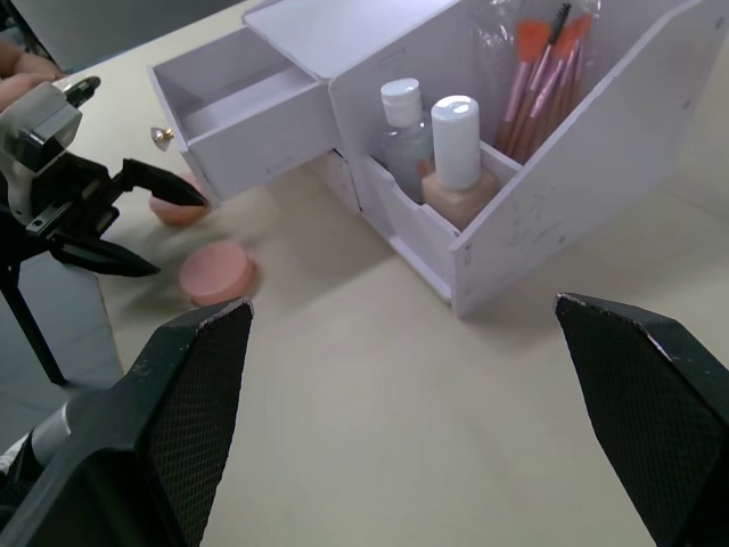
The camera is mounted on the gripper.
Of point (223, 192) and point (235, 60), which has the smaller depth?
point (223, 192)

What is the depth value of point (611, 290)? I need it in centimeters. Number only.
27.3

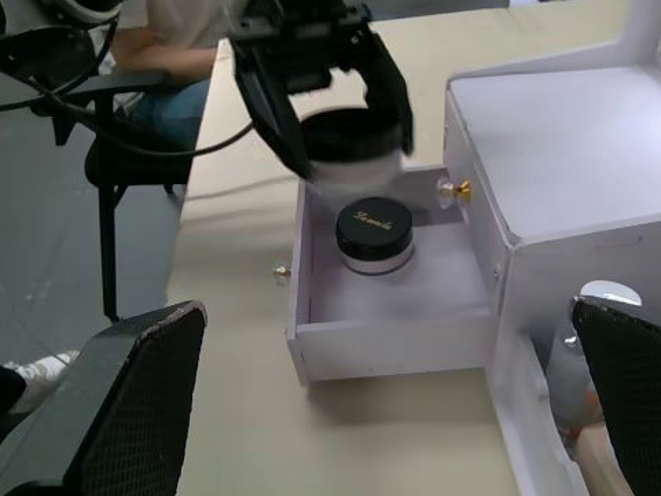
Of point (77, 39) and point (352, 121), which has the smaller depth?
point (352, 121)

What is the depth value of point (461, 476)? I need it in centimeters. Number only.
27.6

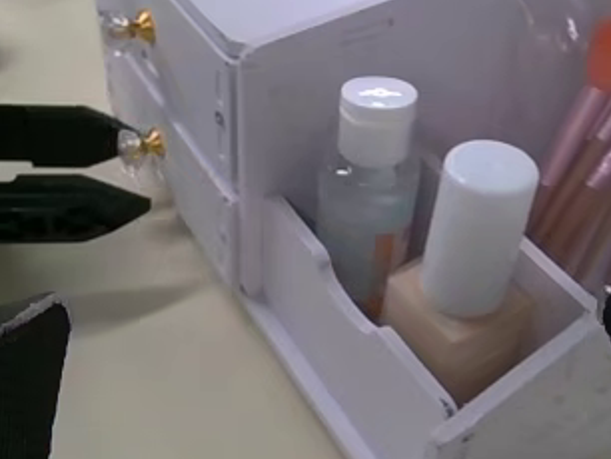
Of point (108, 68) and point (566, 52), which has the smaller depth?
point (566, 52)

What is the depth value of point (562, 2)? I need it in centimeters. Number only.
28.3

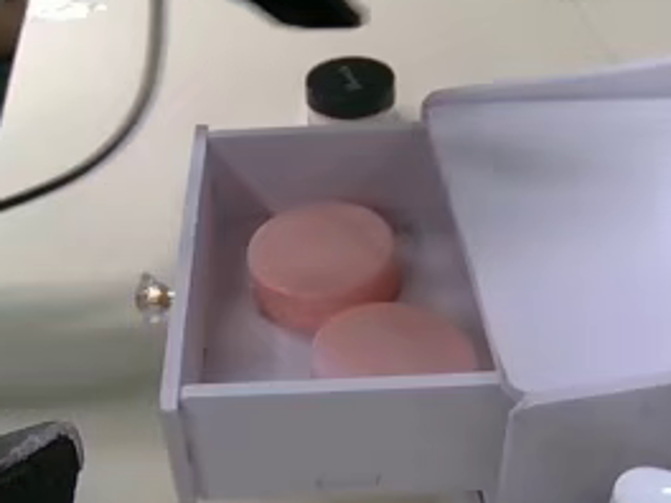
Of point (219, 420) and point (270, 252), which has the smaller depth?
point (219, 420)

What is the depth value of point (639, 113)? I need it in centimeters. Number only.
37.7

